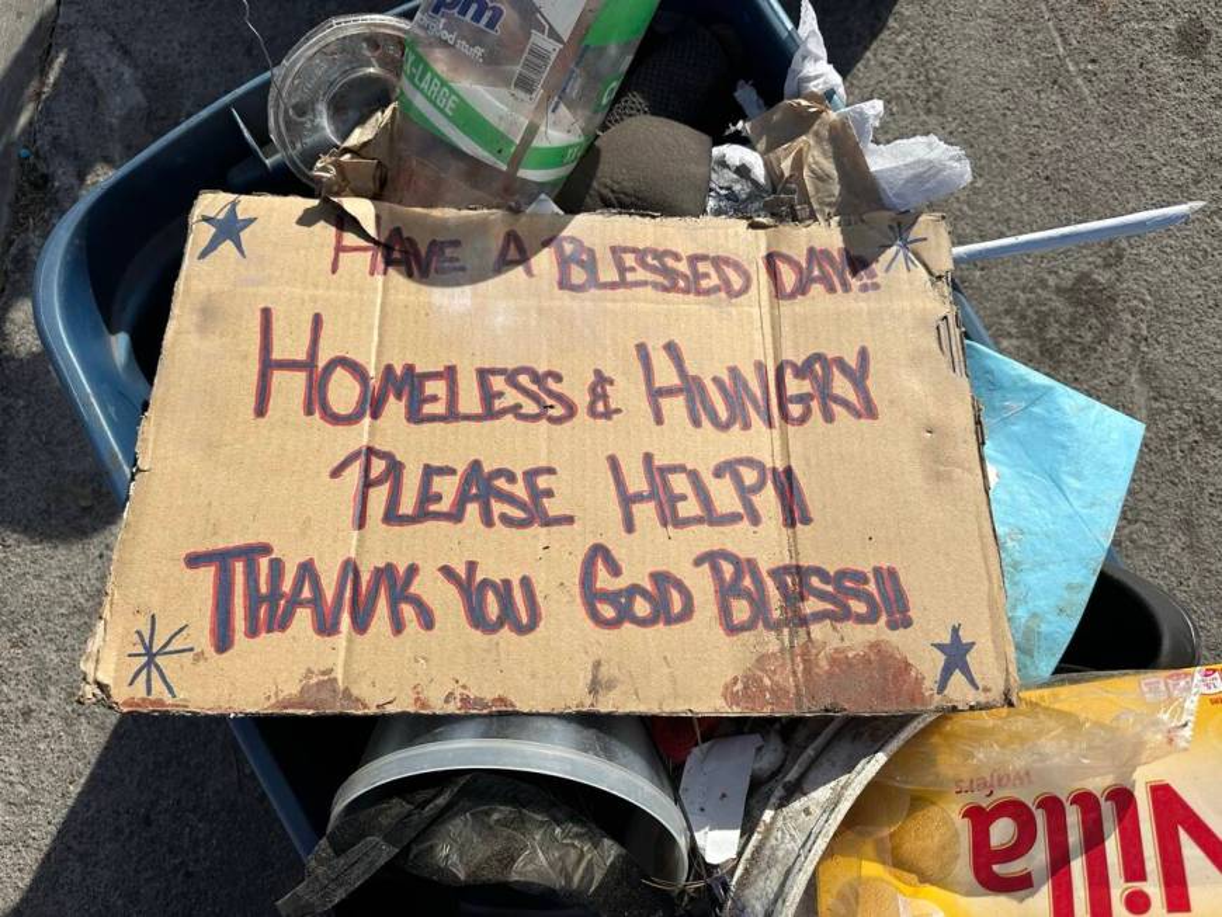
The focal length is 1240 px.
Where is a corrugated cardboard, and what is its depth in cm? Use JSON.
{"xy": [506, 461], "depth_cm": 58.3}
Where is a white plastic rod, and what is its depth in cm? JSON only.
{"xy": [1078, 235], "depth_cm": 66.8}
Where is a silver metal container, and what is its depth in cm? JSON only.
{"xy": [534, 753], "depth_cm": 53.5}
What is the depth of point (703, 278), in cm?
61.6
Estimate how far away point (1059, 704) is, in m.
0.634
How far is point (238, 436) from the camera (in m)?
0.577
